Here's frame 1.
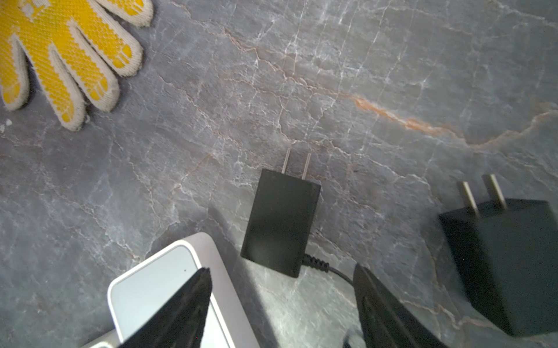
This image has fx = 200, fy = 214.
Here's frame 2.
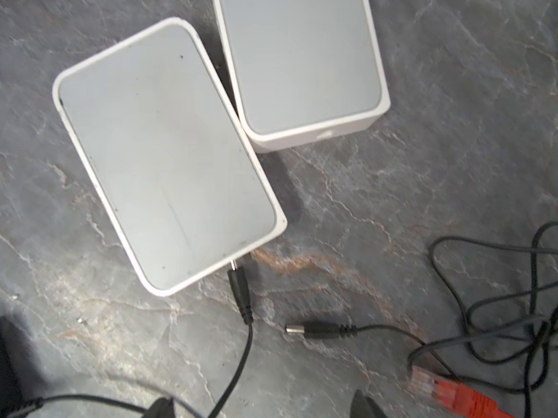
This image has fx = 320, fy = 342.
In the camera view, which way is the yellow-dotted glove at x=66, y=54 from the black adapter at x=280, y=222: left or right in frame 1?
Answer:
left
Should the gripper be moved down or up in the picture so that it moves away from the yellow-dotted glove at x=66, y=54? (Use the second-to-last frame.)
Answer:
down
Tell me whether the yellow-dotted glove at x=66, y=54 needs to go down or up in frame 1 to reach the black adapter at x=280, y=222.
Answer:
down
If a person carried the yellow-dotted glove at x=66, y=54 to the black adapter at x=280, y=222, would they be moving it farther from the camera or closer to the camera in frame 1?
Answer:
closer
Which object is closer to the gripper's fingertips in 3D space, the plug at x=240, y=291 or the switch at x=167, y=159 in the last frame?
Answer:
plug
